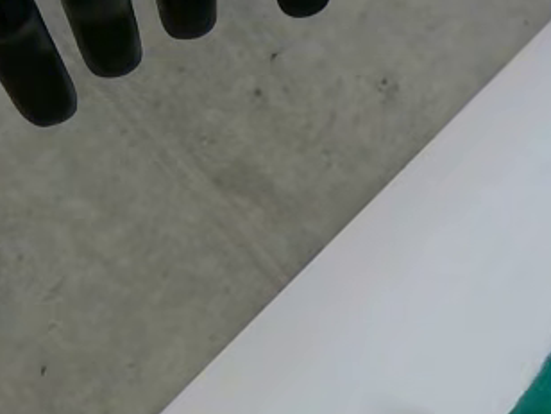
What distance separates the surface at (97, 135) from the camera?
About 62.4 centimetres from the camera.
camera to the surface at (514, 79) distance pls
Roughly 70.3 centimetres.
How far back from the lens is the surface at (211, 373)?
61.6 centimetres from the camera.
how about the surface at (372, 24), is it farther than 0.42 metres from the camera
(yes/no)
Yes.
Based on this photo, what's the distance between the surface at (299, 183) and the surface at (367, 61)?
Estimated: 14.4 centimetres.
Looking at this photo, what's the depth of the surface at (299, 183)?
68.5 centimetres.
